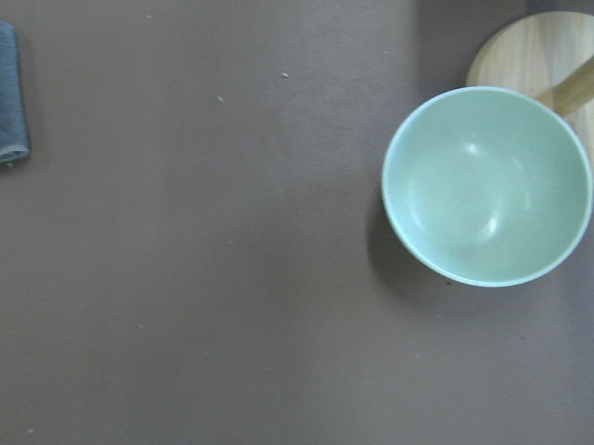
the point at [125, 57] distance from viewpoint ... 36.4 centimeters
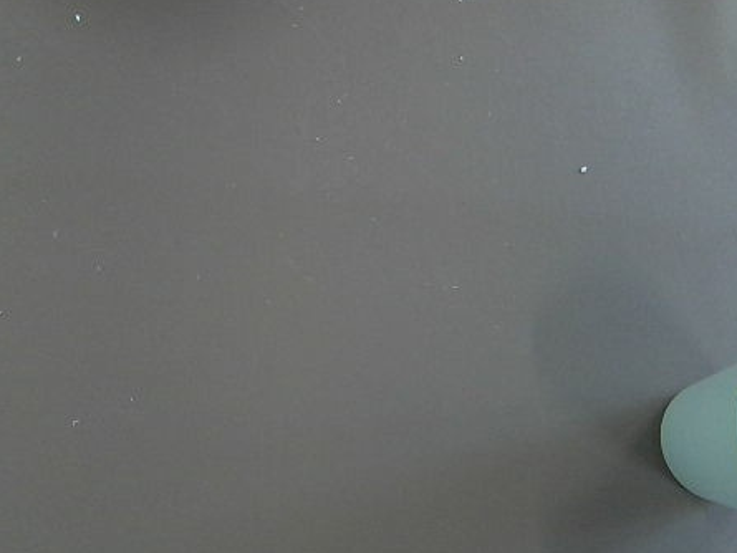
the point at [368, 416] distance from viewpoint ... 35.5 centimeters
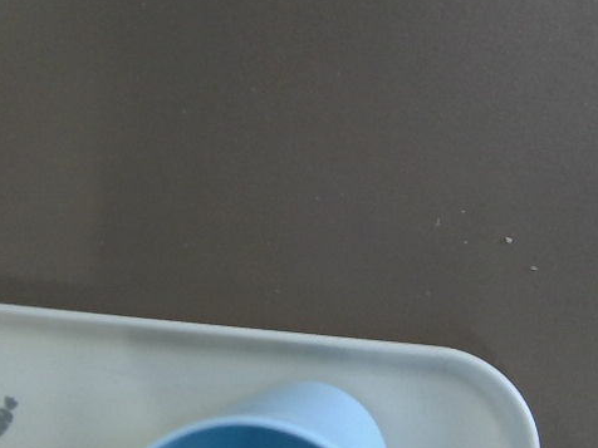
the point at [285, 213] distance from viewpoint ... 21.4 centimeters
